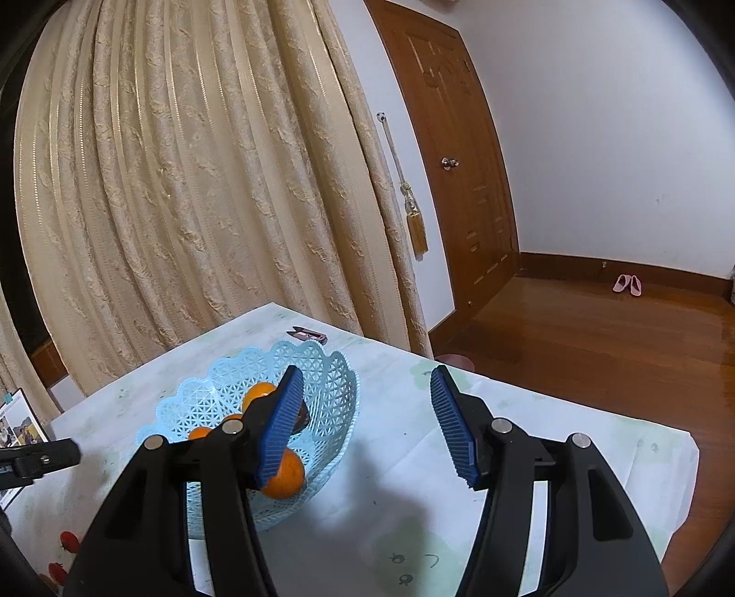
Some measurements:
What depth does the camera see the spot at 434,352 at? Around 148.8 centimetres.
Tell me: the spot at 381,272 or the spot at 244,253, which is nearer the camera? The spot at 244,253.
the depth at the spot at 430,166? Around 129.7 centimetres.
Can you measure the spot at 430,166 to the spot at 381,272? Around 73.7 centimetres.
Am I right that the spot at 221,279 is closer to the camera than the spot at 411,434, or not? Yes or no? No.
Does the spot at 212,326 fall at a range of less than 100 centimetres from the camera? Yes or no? Yes.
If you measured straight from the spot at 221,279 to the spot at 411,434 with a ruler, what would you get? Around 68.9 centimetres.
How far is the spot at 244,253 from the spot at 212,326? Around 23.5 centimetres.
